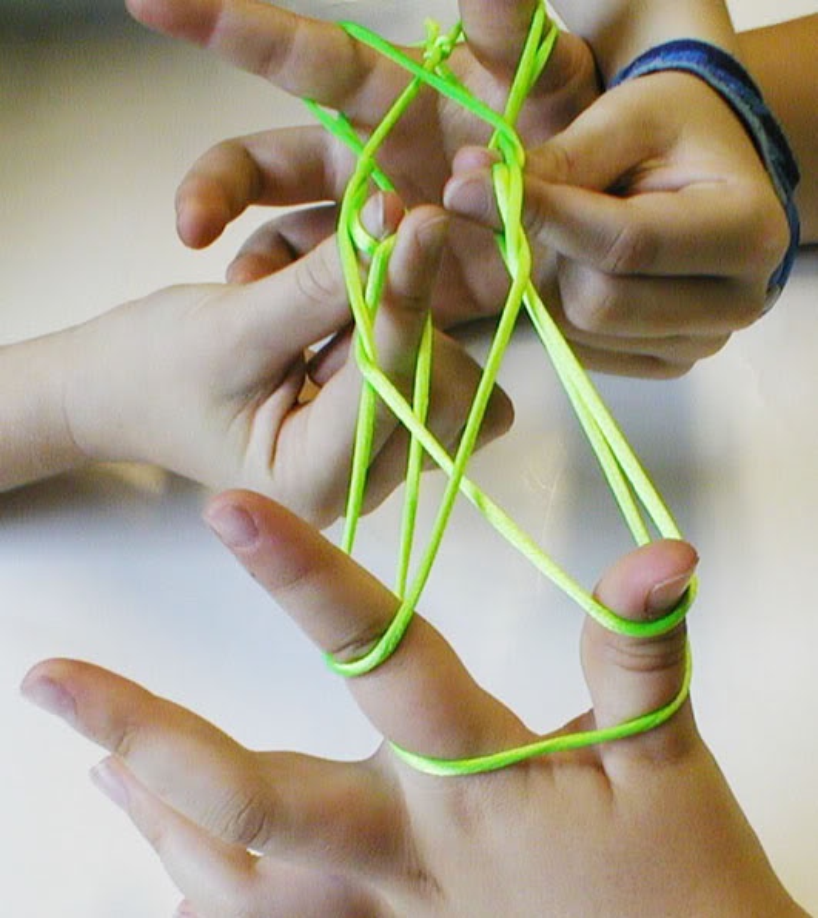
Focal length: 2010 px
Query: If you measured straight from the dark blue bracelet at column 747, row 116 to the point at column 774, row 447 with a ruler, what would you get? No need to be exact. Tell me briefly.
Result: 8 cm
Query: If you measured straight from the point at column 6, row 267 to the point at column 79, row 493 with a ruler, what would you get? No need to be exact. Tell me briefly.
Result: 9 cm
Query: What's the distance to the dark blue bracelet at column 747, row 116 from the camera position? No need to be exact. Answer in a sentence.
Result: That's 45 cm.
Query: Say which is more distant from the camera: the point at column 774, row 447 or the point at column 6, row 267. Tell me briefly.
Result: the point at column 6, row 267
